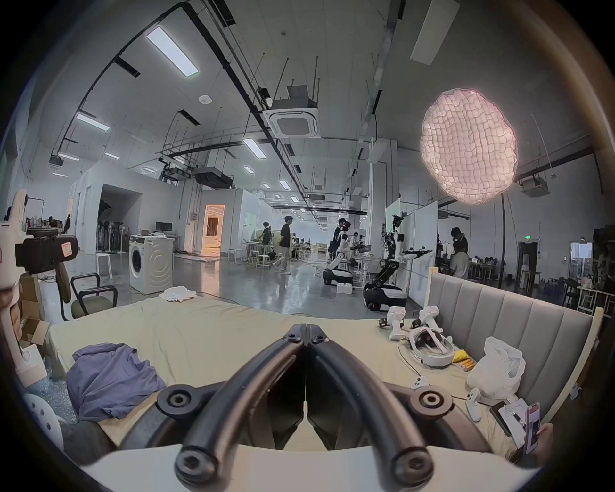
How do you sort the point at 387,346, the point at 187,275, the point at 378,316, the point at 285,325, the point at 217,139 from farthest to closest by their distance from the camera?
the point at 217,139 → the point at 187,275 → the point at 378,316 → the point at 285,325 → the point at 387,346

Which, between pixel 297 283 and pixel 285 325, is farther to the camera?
pixel 297 283

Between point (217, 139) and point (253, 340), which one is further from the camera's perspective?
point (217, 139)

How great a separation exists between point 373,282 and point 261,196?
6.659m

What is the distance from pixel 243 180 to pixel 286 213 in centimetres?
252.6

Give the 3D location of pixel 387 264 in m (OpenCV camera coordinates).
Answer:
(1.261, 0.285, 2.705)

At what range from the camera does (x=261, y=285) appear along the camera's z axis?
376.4cm

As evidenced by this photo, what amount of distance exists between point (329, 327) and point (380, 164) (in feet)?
21.149

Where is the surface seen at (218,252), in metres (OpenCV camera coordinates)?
(-3.761, 0.286, 7.129)

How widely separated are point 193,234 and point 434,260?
325.29 inches

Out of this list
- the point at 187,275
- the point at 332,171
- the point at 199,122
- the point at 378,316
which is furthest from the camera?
the point at 332,171

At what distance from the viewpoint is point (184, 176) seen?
616.3 cm

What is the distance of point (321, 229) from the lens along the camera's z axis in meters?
7.613

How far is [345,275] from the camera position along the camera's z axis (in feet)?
13.197

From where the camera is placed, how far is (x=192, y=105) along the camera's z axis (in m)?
3.904

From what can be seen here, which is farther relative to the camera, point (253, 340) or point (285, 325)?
point (285, 325)

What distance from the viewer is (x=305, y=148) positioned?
6933 mm

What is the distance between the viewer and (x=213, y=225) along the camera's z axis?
283.29 inches

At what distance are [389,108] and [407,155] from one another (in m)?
2.740

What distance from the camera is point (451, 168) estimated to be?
3.293 ft

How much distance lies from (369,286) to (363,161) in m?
5.893

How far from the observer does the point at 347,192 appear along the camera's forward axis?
303.48 inches

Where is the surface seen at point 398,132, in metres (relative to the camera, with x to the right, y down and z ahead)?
(3.161, -3.937, 4.986)
